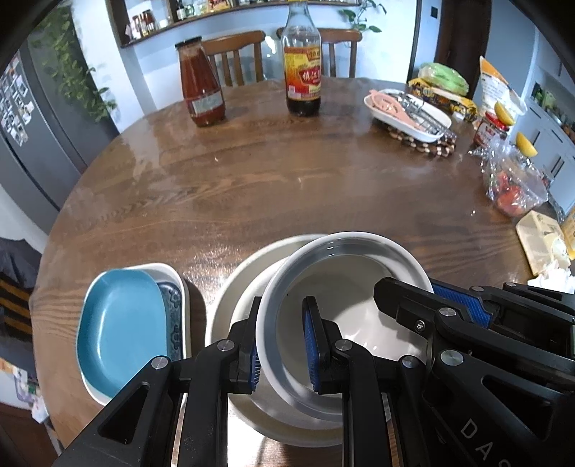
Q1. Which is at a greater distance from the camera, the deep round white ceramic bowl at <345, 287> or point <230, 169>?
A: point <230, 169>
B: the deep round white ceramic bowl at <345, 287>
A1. A

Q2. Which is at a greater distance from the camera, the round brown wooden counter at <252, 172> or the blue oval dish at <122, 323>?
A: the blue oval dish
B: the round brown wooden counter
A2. B

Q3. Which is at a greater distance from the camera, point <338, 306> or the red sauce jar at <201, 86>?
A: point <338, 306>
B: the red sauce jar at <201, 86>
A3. B

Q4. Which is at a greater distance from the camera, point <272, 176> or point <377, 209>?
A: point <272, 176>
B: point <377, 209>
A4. A

